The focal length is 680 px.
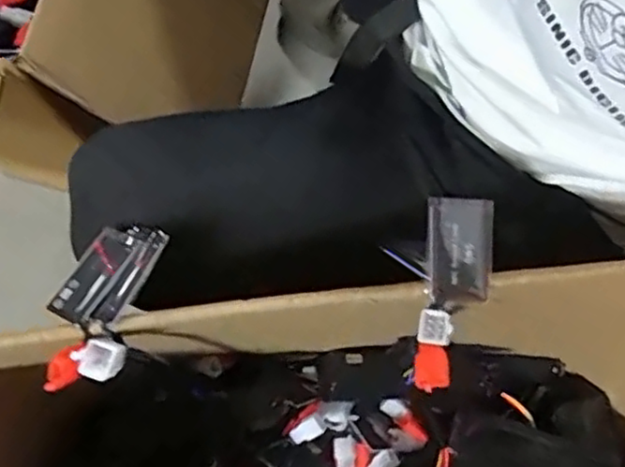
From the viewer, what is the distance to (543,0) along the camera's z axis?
0.299 m

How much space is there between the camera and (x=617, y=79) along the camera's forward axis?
0.280 metres

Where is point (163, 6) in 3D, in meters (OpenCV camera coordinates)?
(-0.128, -0.196, 0.582)

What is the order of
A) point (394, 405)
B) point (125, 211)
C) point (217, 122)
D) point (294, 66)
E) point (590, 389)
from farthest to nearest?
point (294, 66), point (590, 389), point (394, 405), point (217, 122), point (125, 211)

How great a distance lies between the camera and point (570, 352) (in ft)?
2.372

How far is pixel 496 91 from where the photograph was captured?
40.0 centimetres

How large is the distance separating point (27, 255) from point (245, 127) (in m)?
0.602

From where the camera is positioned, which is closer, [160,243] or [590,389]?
[160,243]

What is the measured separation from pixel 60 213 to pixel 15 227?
0.226 ft

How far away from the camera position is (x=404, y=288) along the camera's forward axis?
35.8cm

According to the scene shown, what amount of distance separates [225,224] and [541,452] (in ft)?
1.455

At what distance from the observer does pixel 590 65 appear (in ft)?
0.960

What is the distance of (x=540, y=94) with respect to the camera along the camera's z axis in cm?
37.3

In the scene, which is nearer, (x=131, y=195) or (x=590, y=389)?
(x=131, y=195)

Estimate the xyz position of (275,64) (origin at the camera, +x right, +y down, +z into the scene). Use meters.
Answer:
(-0.048, -0.220, 0.880)

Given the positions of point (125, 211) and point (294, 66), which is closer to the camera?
point (125, 211)

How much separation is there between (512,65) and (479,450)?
44.1 cm

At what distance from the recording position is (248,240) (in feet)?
1.326

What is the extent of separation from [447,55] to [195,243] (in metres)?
0.198

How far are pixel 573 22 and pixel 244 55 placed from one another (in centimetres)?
42.6

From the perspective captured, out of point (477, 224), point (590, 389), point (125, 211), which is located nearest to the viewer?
point (477, 224)

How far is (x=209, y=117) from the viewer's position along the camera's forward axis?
1.481 feet

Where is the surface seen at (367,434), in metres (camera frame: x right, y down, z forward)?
(0.054, 0.196, 0.660)
